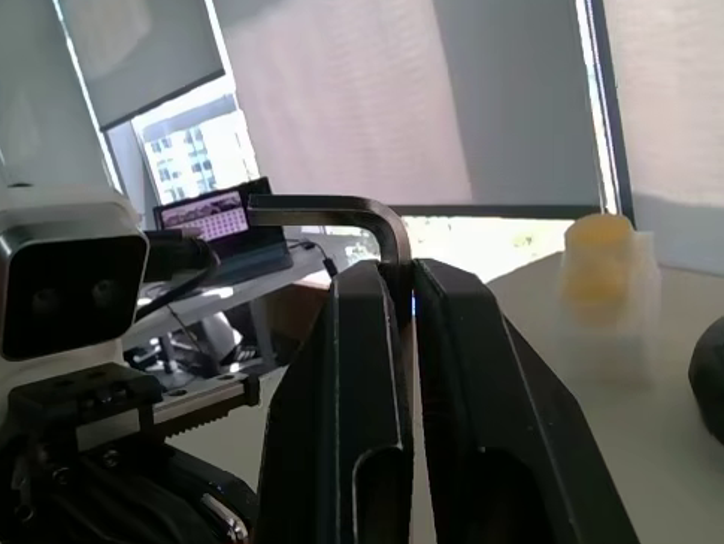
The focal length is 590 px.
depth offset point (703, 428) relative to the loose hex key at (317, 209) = 32.2 centimetres
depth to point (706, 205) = 83.7 centimetres
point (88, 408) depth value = 16.4 centimetres
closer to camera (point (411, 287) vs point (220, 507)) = point (411, 287)
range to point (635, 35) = 84.6 centimetres
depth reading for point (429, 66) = 126.7 centimetres
